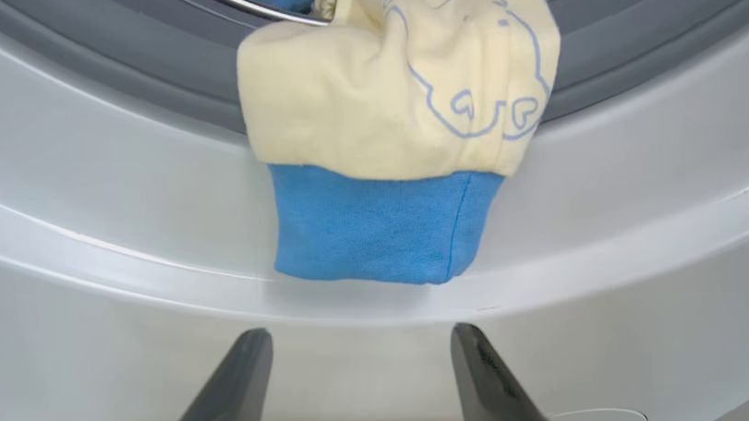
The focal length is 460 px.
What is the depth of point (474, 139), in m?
0.13
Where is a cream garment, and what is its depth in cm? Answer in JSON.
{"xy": [393, 94], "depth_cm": 12.4}
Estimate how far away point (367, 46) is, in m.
0.13
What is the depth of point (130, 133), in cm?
14.6
